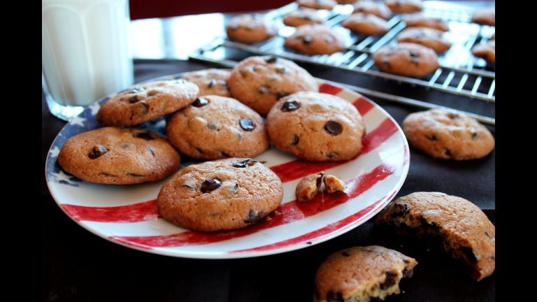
How long is the cookie on plate at (219, 194) at its longest point in centimeters?
6.8
